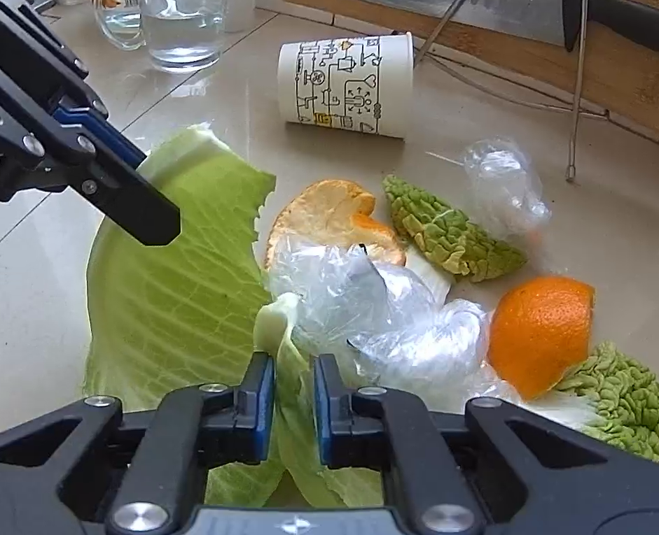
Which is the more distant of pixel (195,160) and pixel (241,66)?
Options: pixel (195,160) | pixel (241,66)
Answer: pixel (241,66)
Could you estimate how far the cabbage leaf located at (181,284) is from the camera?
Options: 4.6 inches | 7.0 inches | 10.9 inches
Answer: 7.0 inches
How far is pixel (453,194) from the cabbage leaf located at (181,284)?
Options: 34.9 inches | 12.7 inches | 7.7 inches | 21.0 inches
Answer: 7.7 inches
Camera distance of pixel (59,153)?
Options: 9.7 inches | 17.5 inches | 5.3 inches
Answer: 5.3 inches
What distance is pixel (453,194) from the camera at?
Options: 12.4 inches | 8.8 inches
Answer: 12.4 inches
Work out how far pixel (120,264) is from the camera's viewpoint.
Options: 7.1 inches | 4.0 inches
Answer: 7.1 inches
